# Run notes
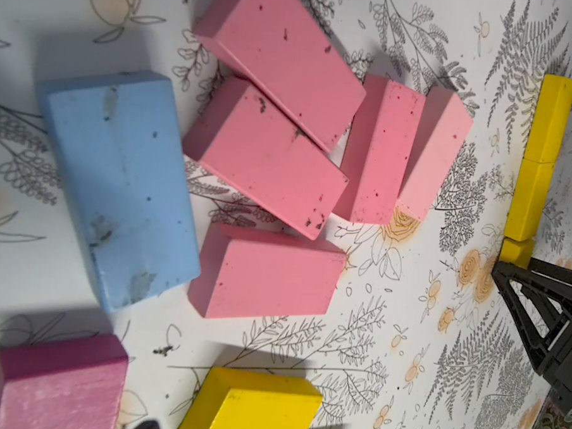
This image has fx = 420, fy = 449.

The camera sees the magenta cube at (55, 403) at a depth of 136mm.
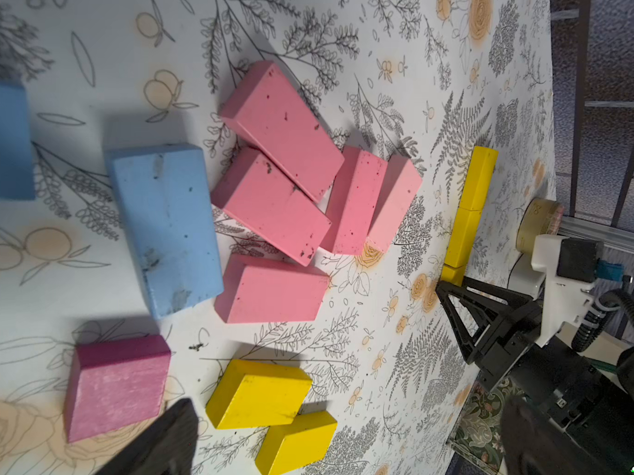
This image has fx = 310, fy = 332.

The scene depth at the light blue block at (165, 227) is 120mm.
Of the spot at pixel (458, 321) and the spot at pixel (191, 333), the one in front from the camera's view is the spot at pixel (191, 333).
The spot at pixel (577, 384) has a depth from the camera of 237mm.
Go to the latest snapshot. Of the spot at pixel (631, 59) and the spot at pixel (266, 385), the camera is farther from the spot at pixel (631, 59).
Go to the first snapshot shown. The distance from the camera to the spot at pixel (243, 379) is 187mm.
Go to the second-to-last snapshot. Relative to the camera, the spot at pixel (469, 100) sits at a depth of 233mm.
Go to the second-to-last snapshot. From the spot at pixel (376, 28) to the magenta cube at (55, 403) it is 165mm.
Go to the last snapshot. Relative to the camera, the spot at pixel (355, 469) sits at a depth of 338mm.
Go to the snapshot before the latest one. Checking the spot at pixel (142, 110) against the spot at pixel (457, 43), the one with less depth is the spot at pixel (142, 110).
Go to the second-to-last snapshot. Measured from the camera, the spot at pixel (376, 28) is 177mm away.
